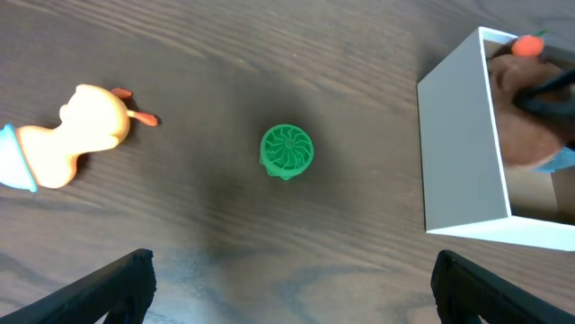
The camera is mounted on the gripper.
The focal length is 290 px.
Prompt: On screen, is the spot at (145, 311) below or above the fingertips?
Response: Below

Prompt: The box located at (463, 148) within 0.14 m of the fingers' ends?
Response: No

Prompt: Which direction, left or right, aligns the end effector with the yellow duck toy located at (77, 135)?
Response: Left

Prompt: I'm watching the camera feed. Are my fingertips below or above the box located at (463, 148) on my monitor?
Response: Below

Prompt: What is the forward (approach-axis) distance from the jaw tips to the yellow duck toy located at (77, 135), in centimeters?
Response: 15.0 cm

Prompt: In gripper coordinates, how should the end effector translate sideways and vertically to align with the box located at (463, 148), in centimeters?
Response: 16.3 cm to the right, then 3.6 cm down

